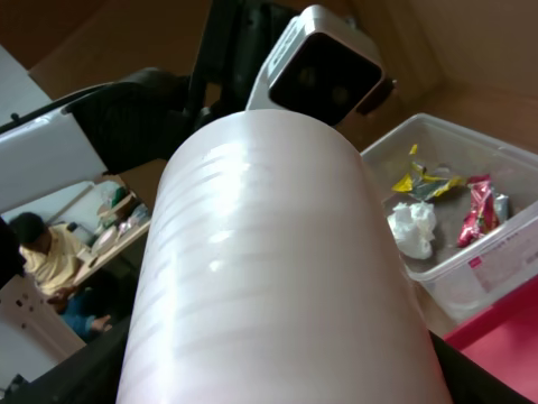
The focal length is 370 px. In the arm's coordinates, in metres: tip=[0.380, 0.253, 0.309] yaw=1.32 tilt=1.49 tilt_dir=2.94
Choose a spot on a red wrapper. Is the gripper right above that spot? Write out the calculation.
Red wrapper: pixel (481, 220)
Spot straight below the gripper: (269, 334)
Offset right in the picture ≈ 0.117 m
Offset up in the picture ≈ 0.312 m
Picture right, in the arm's axes = (cos(yaw), sin(yaw)) = (cos(1.32), sin(1.32)) = (0.248, 0.969)
Picture up, in the arm's axes = (-sin(yaw), cos(yaw)) = (-0.969, 0.248)
Move = offset right · picture right + offset up · picture up = 0.117 · (0.248, 0.969) + 0.312 · (-0.969, 0.248) = (-0.273, 0.191) m
New position = tip + move = (0.380, 0.253) + (-0.273, 0.191) = (0.107, 0.444) m
Distance to move = √((-0.273)² + 0.191²) = 0.333 m
Lined up (within 0.02 m)? 0.333 ≥ 0.02, so no
